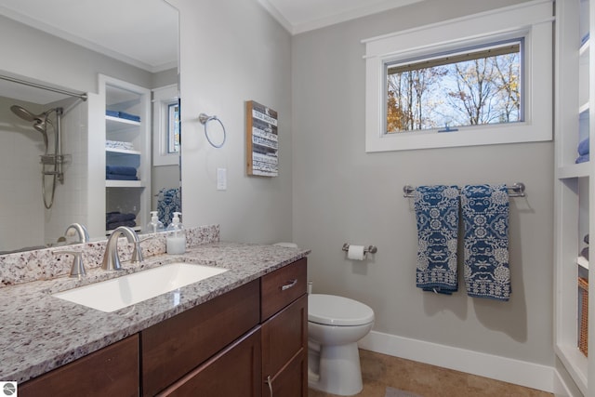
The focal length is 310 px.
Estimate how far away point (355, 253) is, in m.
2.229
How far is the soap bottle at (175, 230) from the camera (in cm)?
140.3
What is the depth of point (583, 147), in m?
1.497
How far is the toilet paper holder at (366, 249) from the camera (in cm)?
226.4
